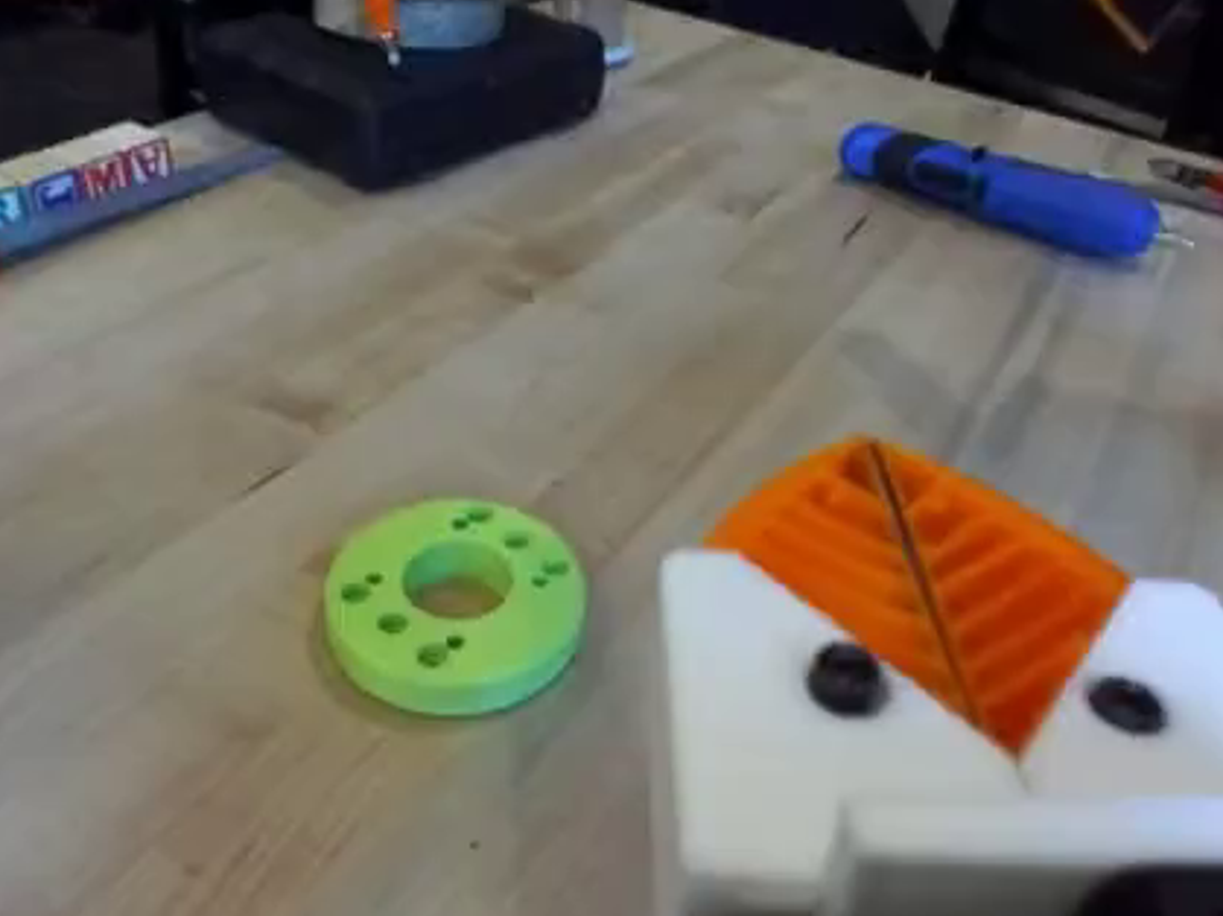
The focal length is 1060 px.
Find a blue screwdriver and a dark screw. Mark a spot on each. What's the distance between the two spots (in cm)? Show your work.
Blue screwdriver: pixel (1084, 214), depth ≈ 65.9 cm
Dark screw: pixel (845, 681), depth ≈ 11.0 cm
Offset in the image plane ≈ 30.9 cm
Depth offset = 65.9 - 11.0 = 54.9 cm
Straight-line distance = sqrt(offset in the image plane^2 + depth offset^2) = sqrt(30.9^2 + 54.9^2) = 63.0 cm
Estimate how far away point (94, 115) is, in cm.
257.4
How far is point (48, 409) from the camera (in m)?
0.447
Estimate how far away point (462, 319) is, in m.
0.539
